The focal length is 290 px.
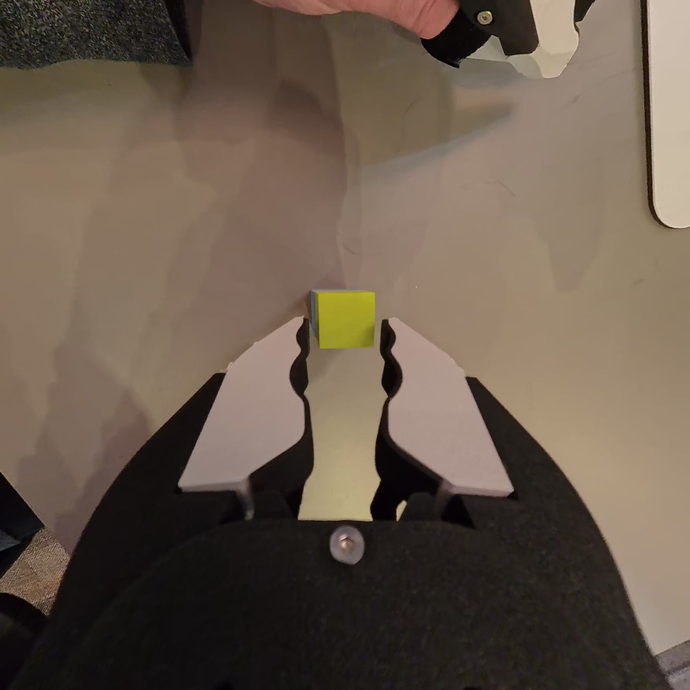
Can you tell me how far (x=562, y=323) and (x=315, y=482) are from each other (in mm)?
236

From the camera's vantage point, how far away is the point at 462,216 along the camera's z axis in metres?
0.200

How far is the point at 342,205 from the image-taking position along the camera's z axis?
0.187m

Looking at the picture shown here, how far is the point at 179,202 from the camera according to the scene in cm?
17.4

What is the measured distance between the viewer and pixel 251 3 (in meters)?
0.156

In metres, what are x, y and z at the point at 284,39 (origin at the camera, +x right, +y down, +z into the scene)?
(-0.034, -0.171, 0.162)

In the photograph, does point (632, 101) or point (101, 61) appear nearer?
point (101, 61)

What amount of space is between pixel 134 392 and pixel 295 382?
163 millimetres

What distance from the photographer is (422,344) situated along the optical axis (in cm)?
10.7

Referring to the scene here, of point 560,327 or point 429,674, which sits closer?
point 429,674

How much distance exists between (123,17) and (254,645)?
8.63 inches

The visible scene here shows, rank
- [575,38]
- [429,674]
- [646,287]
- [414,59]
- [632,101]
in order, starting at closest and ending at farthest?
[429,674], [575,38], [414,59], [632,101], [646,287]

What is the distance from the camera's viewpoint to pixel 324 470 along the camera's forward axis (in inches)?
9.15

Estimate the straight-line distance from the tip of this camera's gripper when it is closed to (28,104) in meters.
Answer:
0.204

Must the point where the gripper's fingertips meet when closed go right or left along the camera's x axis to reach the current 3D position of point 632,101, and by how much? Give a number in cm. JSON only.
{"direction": "right", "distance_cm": 19.5}

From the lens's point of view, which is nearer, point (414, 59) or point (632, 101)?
point (414, 59)

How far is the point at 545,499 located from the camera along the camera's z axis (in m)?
0.060

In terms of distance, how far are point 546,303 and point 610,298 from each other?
56 millimetres

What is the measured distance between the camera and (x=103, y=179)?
0.542 feet

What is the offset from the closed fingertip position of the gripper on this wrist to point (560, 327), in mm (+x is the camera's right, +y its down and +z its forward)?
(172, -3, 89)

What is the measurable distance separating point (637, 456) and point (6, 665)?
52.9 centimetres

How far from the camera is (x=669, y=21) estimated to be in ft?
0.602

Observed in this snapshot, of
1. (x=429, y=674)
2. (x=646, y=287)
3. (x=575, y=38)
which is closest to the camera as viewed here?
(x=429, y=674)

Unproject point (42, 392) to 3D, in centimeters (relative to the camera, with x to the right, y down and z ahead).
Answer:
(-19.5, 3.1, 18.7)

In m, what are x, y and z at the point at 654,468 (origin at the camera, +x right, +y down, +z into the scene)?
(0.304, 0.121, 0.285)

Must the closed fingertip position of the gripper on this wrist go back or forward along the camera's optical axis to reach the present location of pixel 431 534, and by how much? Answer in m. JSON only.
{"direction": "back", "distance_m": 0.092}

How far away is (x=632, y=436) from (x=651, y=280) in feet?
0.471
